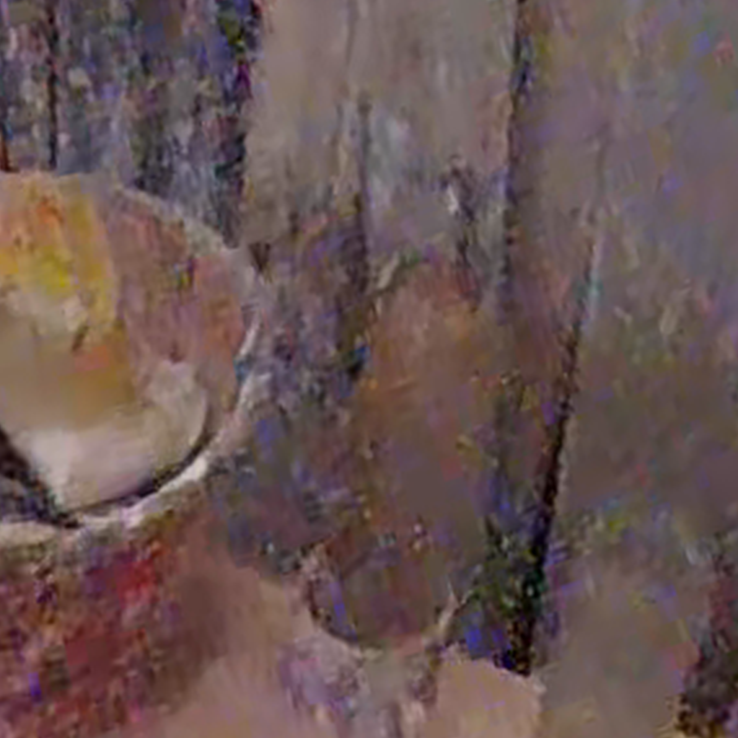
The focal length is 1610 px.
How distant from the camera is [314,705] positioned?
0.830 meters

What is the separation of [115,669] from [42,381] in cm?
15.0

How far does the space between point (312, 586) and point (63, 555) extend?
5.02 inches

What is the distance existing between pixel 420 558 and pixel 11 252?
264mm

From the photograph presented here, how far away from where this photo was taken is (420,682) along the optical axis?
84.5 cm

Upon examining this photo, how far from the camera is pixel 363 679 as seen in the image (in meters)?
0.837

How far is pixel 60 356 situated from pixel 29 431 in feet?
0.145

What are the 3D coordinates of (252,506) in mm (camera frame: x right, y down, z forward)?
(-59, 69, 812)

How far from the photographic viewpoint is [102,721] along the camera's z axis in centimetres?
80.8

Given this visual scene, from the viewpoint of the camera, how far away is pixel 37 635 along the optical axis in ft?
2.618

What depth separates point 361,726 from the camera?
0.832 metres

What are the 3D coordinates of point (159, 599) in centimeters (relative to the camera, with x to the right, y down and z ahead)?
(-10.5, 11.5, 80.7)

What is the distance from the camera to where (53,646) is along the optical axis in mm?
800

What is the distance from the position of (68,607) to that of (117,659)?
0.036m

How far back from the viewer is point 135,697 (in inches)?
31.92

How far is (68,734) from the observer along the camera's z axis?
80.4 cm

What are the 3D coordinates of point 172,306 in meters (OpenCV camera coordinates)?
(-0.103, -0.032, 0.840)

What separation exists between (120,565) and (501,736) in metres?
0.216
